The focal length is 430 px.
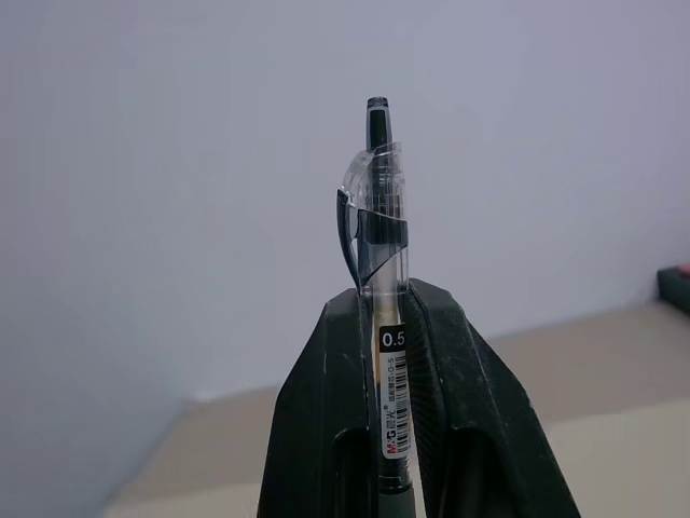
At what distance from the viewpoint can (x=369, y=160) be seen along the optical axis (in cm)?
9.6

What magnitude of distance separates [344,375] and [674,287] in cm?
59.8

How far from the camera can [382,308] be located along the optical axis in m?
0.10

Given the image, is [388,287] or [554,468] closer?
[554,468]

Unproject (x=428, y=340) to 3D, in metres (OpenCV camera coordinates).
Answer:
(0.014, 0.014, 0.071)

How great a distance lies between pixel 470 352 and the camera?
2.68 inches

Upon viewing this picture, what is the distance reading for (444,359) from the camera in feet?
0.22

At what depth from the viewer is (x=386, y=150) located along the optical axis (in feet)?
0.31

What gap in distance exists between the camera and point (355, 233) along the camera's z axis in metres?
0.10

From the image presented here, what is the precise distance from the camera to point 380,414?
3.77 inches

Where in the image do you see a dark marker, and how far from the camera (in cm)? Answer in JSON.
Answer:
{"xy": [386, 325], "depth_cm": 9.4}

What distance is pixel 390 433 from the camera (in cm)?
9.5

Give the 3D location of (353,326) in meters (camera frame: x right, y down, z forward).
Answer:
(0.001, 0.012, 0.077)

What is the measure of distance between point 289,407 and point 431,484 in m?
0.03

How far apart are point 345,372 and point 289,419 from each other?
0.037 ft
